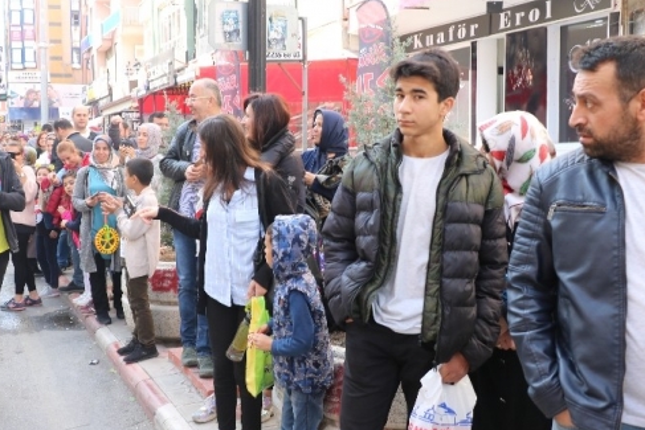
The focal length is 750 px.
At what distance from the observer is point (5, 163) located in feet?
18.3

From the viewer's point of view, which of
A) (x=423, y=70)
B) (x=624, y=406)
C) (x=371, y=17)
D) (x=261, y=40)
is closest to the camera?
(x=624, y=406)

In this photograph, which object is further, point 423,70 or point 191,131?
point 191,131

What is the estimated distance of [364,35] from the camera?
332 inches

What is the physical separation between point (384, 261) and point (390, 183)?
30cm

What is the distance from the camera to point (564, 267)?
2.19 m

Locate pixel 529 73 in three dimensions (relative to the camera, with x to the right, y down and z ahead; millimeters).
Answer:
(3639, -2508, 13649)

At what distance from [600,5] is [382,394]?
34.2ft

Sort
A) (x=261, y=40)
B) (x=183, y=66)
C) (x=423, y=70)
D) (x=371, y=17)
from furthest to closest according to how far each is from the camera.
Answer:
(x=183, y=66) → (x=371, y=17) → (x=261, y=40) → (x=423, y=70)

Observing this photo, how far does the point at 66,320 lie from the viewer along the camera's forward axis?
27.0 feet

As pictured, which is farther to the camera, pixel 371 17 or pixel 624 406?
pixel 371 17

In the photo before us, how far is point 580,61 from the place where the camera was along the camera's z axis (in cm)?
226

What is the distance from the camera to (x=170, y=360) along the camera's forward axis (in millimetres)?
6276

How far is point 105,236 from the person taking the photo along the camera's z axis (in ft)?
22.2

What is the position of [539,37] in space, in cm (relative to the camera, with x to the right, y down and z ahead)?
(373, -306, 1332)

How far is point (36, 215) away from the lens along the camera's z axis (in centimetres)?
884

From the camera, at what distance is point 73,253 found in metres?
9.28

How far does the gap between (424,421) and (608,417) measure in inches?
33.8

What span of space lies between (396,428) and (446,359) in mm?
1070

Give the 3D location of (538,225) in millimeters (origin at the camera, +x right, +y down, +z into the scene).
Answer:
(633, 31, 2271)

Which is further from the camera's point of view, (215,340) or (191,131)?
(191,131)

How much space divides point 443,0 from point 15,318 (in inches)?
354

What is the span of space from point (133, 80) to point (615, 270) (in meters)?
31.8
